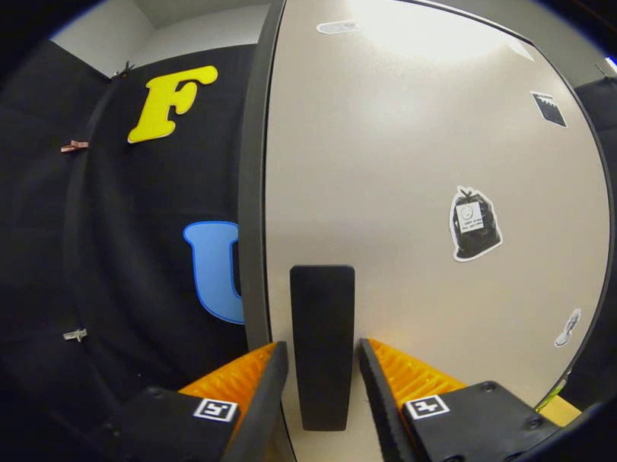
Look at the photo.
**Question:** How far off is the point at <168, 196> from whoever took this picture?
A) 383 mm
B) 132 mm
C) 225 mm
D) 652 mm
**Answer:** D

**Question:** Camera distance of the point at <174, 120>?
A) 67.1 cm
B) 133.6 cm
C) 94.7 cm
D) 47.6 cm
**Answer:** A

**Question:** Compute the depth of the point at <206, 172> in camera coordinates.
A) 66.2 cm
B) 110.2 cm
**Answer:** A

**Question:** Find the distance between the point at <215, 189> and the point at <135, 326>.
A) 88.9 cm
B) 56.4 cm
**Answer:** B

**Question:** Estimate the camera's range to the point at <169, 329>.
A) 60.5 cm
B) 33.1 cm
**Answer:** A

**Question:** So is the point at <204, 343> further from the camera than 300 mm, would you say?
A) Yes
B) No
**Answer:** A

